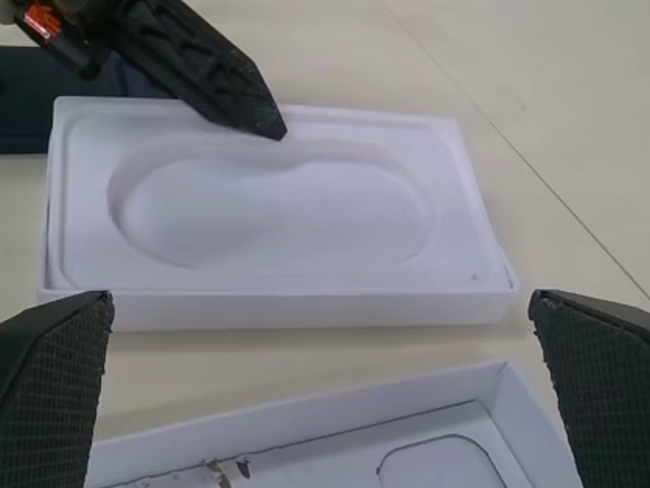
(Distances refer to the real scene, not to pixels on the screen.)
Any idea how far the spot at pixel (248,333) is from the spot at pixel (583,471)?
146 mm
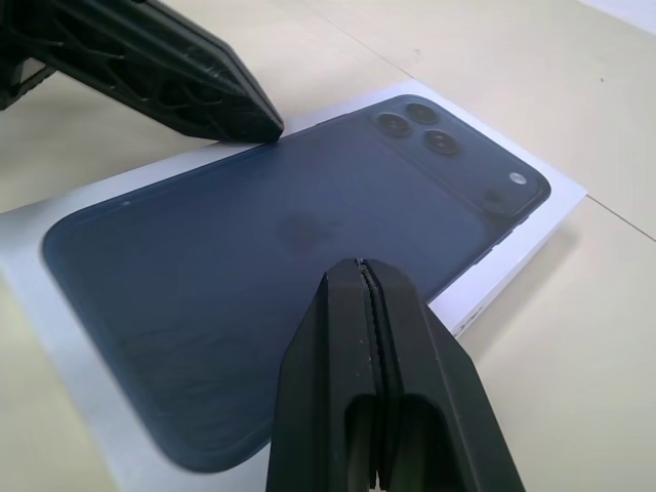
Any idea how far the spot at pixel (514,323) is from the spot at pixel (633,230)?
93 mm
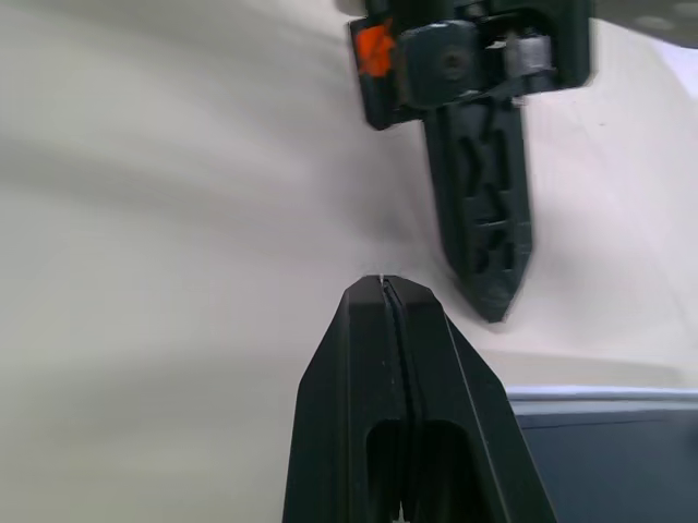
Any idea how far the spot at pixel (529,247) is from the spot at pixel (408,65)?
72 mm
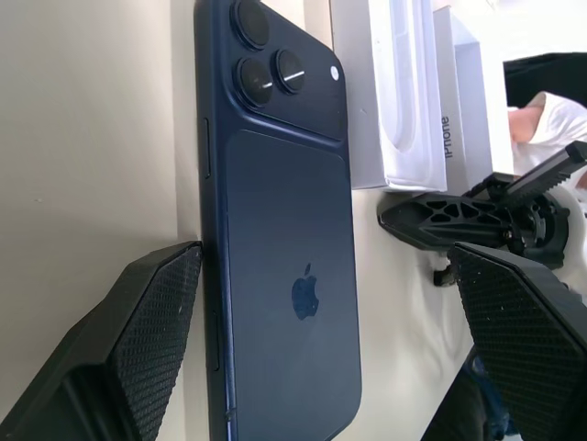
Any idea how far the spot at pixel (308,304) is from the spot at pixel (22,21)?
105 mm
